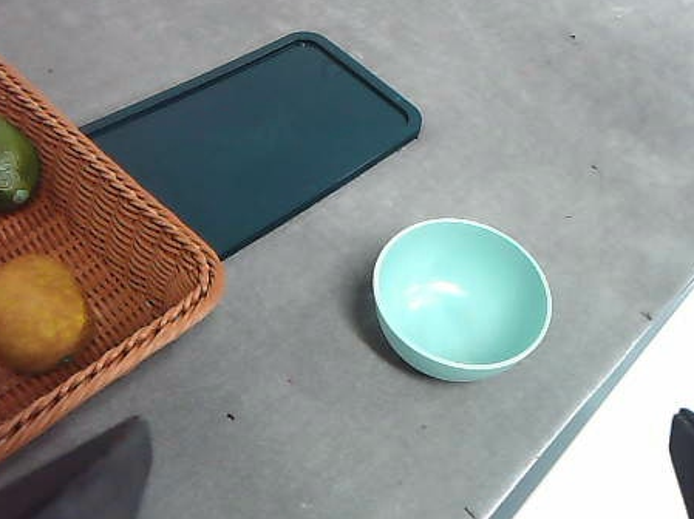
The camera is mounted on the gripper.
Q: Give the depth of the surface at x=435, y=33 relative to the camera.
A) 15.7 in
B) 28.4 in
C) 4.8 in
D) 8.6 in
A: B
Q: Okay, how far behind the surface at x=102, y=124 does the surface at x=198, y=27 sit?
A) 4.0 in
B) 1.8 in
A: A
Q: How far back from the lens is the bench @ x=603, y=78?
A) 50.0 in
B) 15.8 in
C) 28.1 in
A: C
